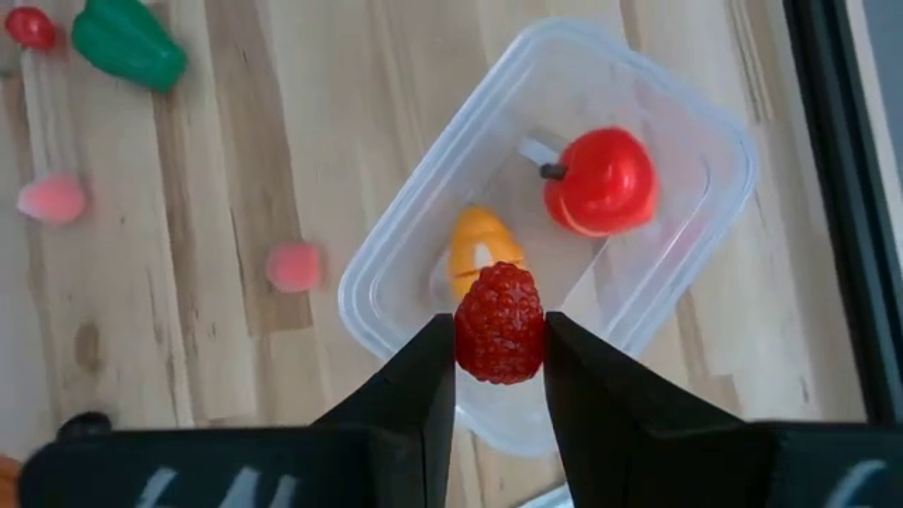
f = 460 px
(1) Sweeping the red berry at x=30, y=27 closer to the red raspberry: fingers go on which side of the red berry, left or right, in the camera view?
Solution: left
(2) If columns are counted from the image's right edge, is the red berry's column number minus the red raspberry's positive or negative?
Solution: positive
(3) Would the red raspberry need a longer hook than the tupperware to pull it in to the camera?
Solution: no
